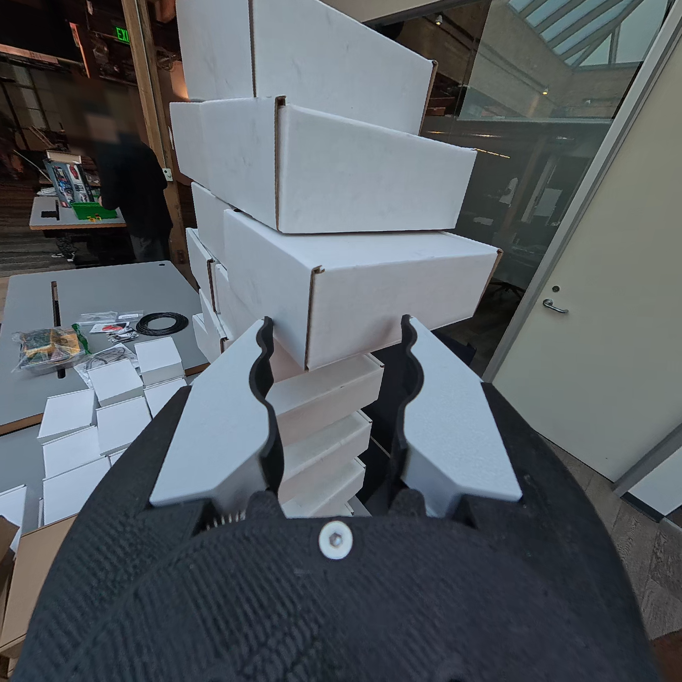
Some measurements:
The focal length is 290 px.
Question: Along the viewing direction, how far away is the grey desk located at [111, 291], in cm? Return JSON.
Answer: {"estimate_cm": 149.9}

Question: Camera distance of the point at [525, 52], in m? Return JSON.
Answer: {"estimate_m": 1.626}

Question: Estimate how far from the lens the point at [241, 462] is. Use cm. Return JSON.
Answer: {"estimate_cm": 6.7}

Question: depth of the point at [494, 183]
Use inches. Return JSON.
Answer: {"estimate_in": 75.3}

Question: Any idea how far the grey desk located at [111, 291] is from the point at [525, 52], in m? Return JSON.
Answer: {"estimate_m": 2.647}

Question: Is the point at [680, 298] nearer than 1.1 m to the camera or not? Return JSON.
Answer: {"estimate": false}

